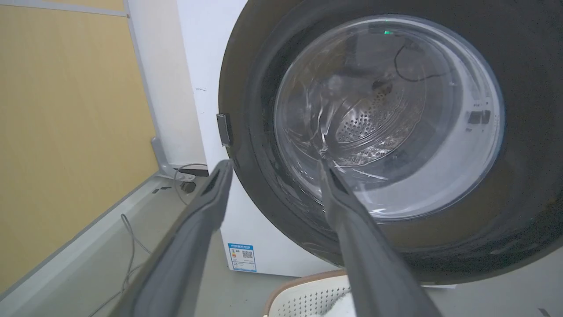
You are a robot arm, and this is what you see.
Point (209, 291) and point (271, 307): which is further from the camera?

point (209, 291)

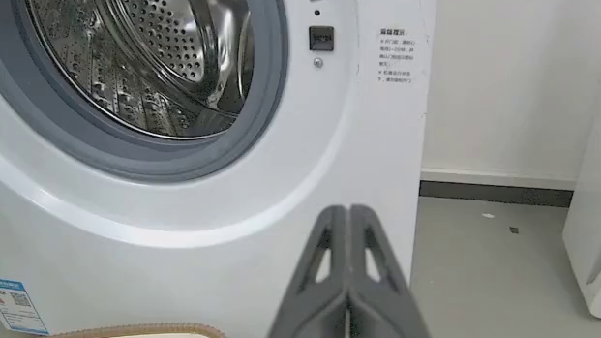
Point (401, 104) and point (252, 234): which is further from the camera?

point (252, 234)

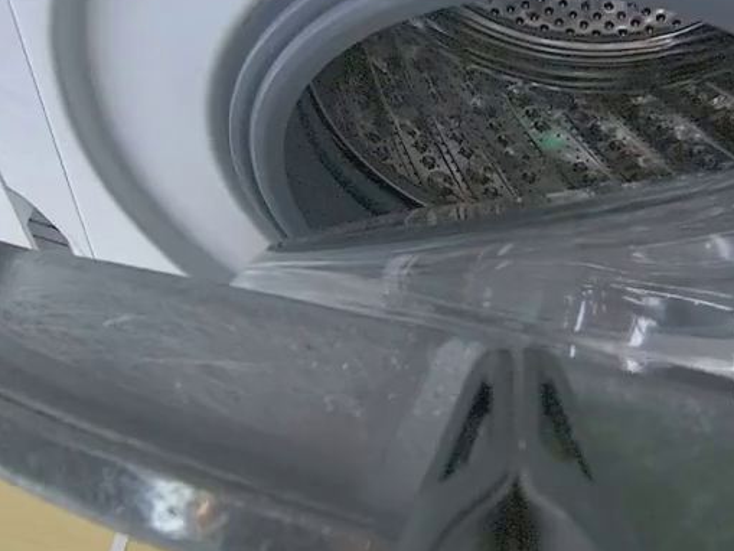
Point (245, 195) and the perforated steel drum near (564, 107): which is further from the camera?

point (245, 195)

